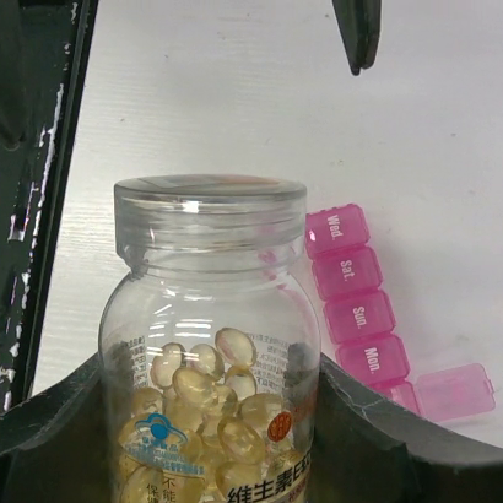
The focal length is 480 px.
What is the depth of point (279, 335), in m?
0.093
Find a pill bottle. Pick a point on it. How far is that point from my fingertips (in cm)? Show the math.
Where the fingertips would meet: pixel (211, 350), depth ~ 14.9 cm
Pill bottle: pixel (210, 342), depth ~ 8.9 cm
Ahead = object depth - fingertip depth = 8.9 - 14.9 = -6.0 cm
Right of the fingertips ~ 0.1 cm
Down from the fingertips ~ -0.8 cm
Total distance = sqrt(ahead**2 + right**2 + down**2) = sqrt((-6.0)**2 + 0.1**2 + (-0.8)**2) = 6.1 cm
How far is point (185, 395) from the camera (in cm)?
8.9
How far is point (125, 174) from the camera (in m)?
0.339
